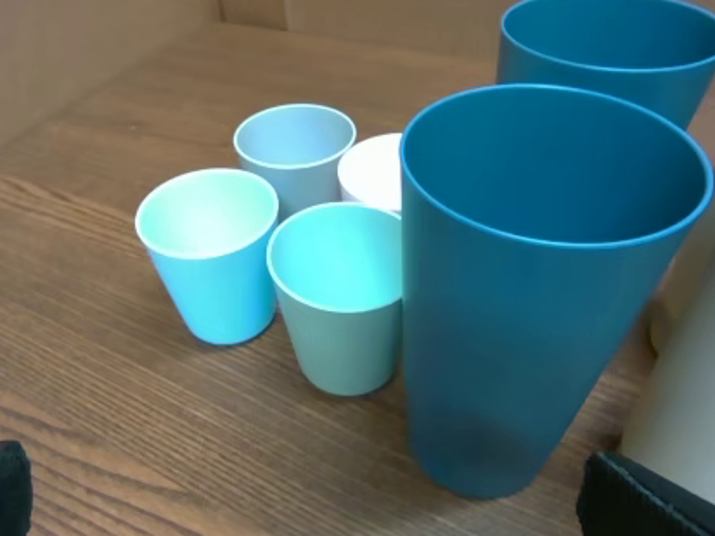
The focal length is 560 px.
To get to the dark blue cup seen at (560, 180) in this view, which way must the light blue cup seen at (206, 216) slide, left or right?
right

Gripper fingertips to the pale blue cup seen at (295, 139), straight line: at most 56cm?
yep

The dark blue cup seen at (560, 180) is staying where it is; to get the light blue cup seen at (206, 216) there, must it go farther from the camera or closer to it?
closer

